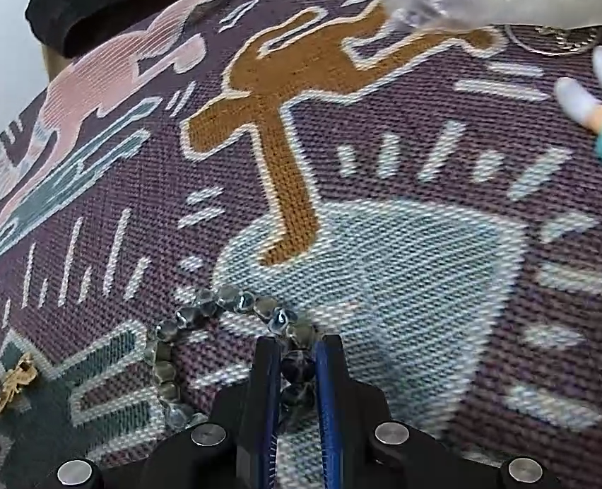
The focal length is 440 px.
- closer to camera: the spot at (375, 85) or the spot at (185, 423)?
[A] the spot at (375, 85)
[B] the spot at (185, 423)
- B
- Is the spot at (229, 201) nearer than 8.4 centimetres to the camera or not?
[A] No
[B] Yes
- A
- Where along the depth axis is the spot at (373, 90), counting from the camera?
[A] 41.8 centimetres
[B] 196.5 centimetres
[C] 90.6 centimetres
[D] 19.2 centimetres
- D
